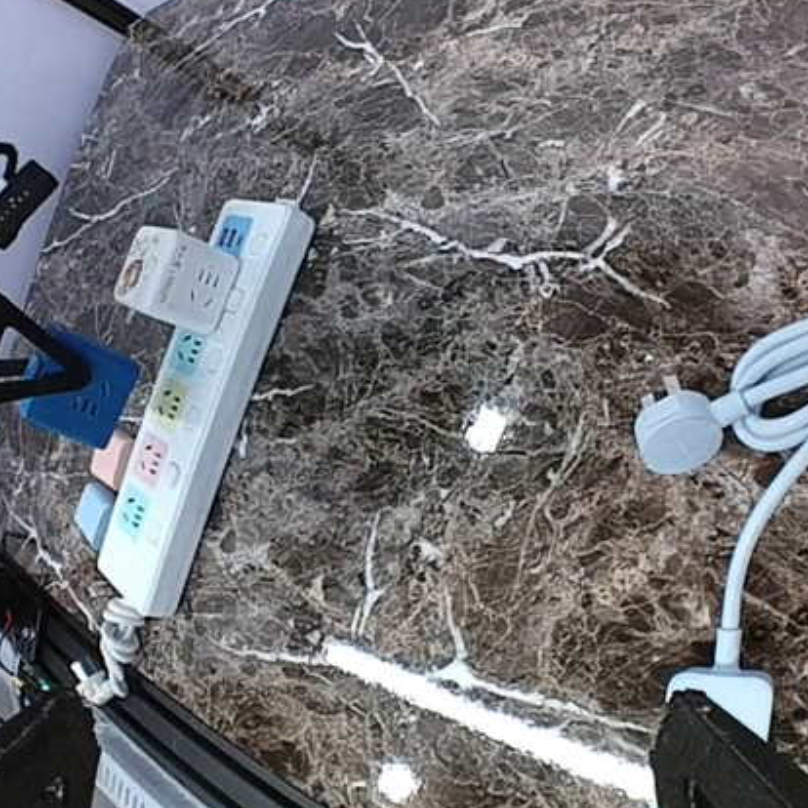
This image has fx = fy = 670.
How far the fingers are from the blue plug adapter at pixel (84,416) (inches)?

13.8

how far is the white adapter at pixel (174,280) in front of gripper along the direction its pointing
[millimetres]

334

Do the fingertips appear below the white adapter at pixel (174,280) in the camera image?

yes

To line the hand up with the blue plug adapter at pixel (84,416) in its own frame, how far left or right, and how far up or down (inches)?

left: 7.2 / down: 3.6

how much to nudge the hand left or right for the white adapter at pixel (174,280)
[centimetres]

left: 12.8

